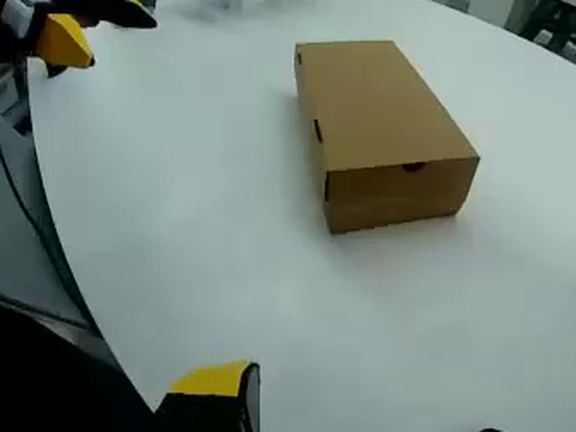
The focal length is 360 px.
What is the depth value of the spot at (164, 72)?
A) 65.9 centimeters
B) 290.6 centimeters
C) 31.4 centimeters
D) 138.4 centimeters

A) 65.9 centimeters

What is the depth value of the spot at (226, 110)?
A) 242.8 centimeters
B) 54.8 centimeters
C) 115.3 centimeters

B) 54.8 centimeters

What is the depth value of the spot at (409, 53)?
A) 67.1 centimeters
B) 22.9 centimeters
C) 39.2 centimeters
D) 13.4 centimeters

A) 67.1 centimeters

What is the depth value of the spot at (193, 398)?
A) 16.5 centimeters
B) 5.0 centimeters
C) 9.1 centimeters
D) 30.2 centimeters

C) 9.1 centimeters

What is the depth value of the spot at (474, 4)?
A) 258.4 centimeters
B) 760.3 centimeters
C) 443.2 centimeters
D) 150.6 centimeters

A) 258.4 centimeters

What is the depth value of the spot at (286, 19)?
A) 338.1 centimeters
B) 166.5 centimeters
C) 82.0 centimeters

C) 82.0 centimeters

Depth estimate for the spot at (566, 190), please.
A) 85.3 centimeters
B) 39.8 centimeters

B) 39.8 centimeters

